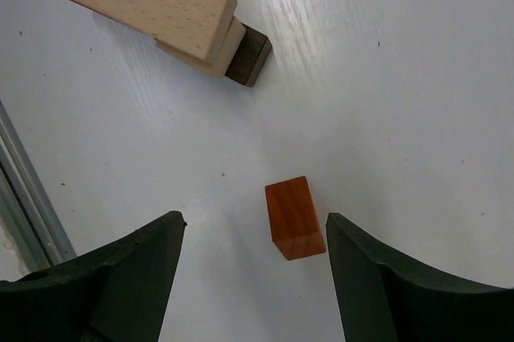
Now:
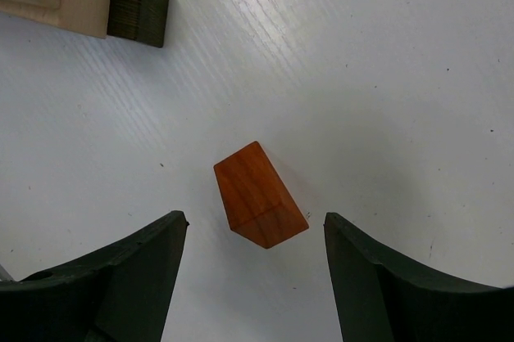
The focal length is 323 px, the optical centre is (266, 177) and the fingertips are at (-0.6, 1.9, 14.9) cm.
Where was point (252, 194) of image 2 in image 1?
[295, 217]
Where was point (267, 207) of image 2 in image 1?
[305, 230]
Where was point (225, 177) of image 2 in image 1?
[273, 197]
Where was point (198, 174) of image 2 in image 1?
[252, 190]
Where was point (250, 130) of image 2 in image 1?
[302, 167]
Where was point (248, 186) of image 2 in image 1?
[292, 211]
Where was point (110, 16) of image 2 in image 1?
[230, 64]
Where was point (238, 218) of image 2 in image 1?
[280, 233]
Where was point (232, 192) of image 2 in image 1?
[278, 212]
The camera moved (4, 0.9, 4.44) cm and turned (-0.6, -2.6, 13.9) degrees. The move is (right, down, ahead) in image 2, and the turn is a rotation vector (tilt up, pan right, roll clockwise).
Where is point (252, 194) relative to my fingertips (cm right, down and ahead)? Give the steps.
In image 1: (295, 217)
Lens distortion: small
Corrected for the turn = (295, 217) rotated by (0.6, 2.6, -13.9) degrees = (318, 204)
Shift in x = 318 - 252 = 66 px
Pixels from centre = 318 - 266 = 52 px
Depth = (focal length * move right - pixels from centre * move ahead) / shift = (323 * 4 - 52 * 4.44) / 66 = (1292 - 230.88) / 66 = 1061.12 / 66 = 16.1 cm
Right of the camera = (x - centre x) * depth / focal length = (252 - 266) * 16.1 / 323 = -0.7 cm
Down from the camera = (y - centre y) * depth / focal length = (194 - 177) * 16.1 / 323 = 0.8 cm
Offset = (right, down, depth) - fingertips = (-0.7, 0.8, 16.1) - (-0.6, 1.9, 14.9) = (-0.1, -1.1, 1.2) cm
If I closed now, would that point be between the fingertips? no
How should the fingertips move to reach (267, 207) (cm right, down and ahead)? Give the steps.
In image 1: (305, 230)
Lens distortion: small
Corrected for the turn = (305, 230) rotated by (0.6, 2.6, -13.9) degrees = (331, 214)
Shift in x = 331 - 267 = 64 px
Pixels from centre = 331 - 266 = 65 px
Depth = (focal length * move right - pixels from centre * move ahead) / shift = (323 * 4 - 65 * 4.44) / 64 = (1292 - 288.6) / 64 = 1003.4 / 64 = 15.7 cm
Right of the camera = (x - centre x) * depth / focal length = (267 - 266) * 15.7 / 323 = 0.0 cm
Down from the camera = (y - centre y) * depth / focal length = (207 - 177) * 15.7 / 323 = 1.5 cm
Offset = (right, down, depth) - fingertips = (0.0, 1.5, 15.7) - (-0.6, 1.9, 14.9) = (0.6, -0.4, 0.8) cm
If I closed now, would that point be between the fingertips? maybe
